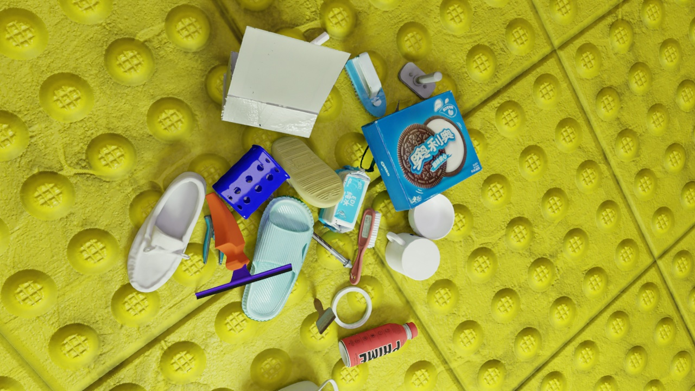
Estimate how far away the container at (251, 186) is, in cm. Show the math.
Opposite edges: (228, 204), (274, 159)
True size ≈ 12.1 cm
Size in the image = √((274 - 228)² + (204 - 159)²) = 64 px
Focal length ≈ 500 px
Depth = focal length · true size / size in the image = 500 · 12.1 / 64 = 94.5 cm
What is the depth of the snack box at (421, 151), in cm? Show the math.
Opposite edges: (378, 169), (468, 133)
True size ≈ 20.9 cm
Size in the image = √((468 - 378)² + (169 - 133)²) = 97 px
Depth = focal length · true size / size in the image = 500 · 20.9 / 97 = 107.7 cm
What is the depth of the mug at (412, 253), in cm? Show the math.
Opposite edges: (384, 256), (440, 256)
True size ≈ 12.2 cm
Size in the image = 440 - 384 = 56 px
Depth = focal length · true size / size in the image = 500 · 12.2 / 56 = 108.9 cm
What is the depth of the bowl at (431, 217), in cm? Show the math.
Opposite edges: (412, 229), (453, 207)
True size ≈ 10.5 cm
Size in the image = √((453 - 412)² + (229 - 207)²) = 47 px
Depth = focal length · true size / size in the image = 500 · 10.5 / 47 = 111.7 cm
